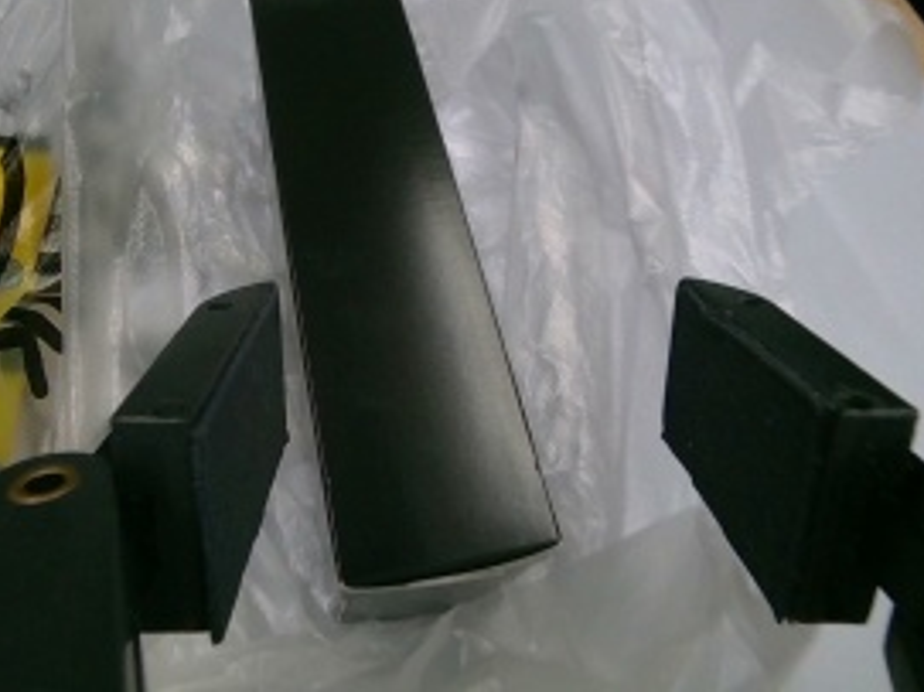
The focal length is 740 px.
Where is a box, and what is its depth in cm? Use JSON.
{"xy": [393, 284], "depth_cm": 18.3}
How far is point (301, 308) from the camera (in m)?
0.177
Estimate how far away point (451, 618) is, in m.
0.182
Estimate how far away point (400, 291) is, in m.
0.182
